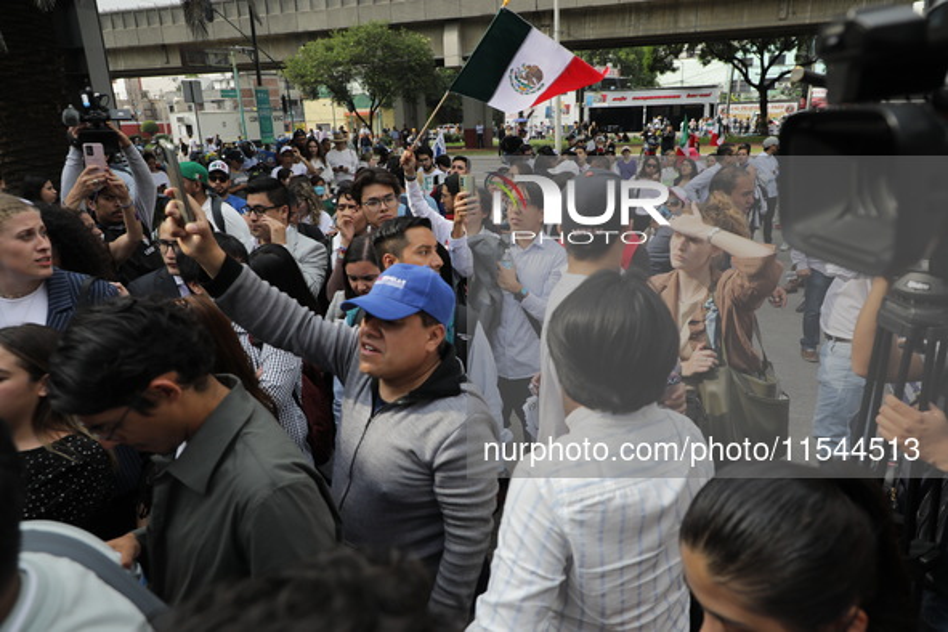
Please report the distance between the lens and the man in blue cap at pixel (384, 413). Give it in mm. Around 1886 millimeters.
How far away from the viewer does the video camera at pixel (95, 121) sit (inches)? It's 131.7 inches away.
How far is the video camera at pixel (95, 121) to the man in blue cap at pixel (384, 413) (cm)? approx 216.2 centimeters
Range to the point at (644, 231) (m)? Maybe 1.533 meters.
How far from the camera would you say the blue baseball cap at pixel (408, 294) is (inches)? Depth: 74.7 inches.
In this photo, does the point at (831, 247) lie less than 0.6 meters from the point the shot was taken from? no
